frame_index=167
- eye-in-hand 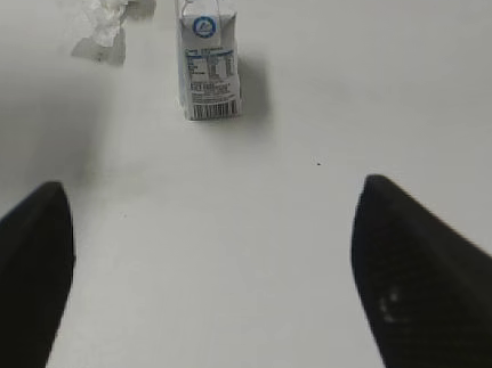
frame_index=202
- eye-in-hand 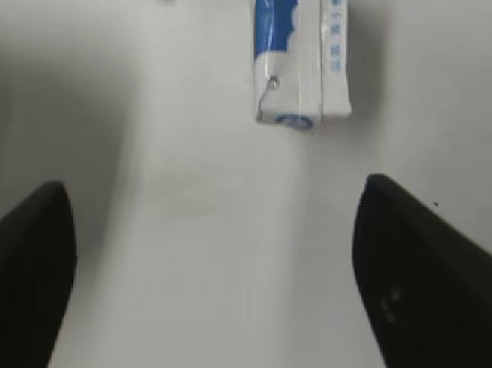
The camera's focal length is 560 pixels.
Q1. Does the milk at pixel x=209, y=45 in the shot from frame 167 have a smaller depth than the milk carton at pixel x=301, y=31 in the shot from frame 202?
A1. no

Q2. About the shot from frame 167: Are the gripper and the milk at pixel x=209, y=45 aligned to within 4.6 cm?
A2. yes

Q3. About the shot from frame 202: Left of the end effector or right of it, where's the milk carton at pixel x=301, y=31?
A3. right

